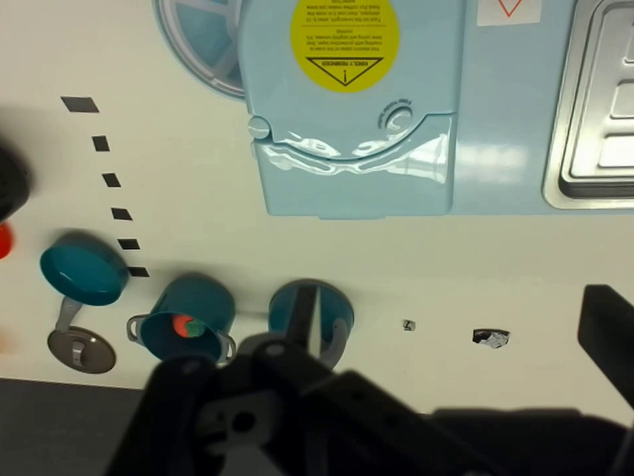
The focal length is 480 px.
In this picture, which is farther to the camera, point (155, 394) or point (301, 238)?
point (301, 238)

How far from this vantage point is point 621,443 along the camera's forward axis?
82 millimetres

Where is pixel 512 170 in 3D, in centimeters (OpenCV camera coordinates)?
(13.6, -4.7, 32.7)

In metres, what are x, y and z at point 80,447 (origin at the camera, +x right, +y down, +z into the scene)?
(-0.469, 0.418, 1.003)

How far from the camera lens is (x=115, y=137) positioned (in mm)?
613

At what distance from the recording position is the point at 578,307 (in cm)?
65.9

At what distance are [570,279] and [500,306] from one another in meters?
0.10

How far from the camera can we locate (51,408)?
1.03 meters

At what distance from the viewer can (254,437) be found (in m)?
0.12

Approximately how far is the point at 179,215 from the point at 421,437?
2.065 ft

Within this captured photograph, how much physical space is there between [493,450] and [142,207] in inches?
25.63

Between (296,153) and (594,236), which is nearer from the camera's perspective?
(296,153)

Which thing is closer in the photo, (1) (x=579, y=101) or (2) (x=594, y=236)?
(1) (x=579, y=101)

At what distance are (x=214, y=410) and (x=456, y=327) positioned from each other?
661 mm

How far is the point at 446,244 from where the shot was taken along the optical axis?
0.63 metres

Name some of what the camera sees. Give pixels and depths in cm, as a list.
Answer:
- glossy lid [351, 191]: 35.6 cm
- yellow label [345, 42]: 29.7 cm

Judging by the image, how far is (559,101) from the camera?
0.960 ft

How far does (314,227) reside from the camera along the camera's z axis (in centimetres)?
64.9
